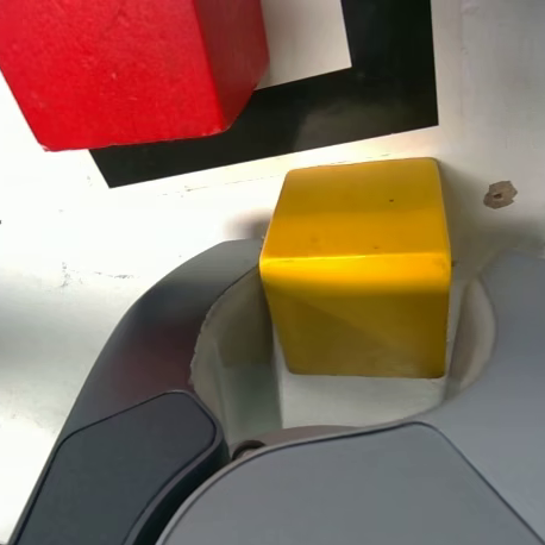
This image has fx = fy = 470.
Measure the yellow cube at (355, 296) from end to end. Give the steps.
Real span ≈ 5.3 cm
Edges: (355, 164), (355, 375)
Apparent span = 375 - 164 = 211 px
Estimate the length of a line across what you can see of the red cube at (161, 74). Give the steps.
Real span ≈ 5.0 cm
Edges: (4, 74), (262, 74)
Apparent span = 262 - 4 = 258 px
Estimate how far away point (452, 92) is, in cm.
10.7
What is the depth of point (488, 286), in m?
0.09
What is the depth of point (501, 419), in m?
0.06
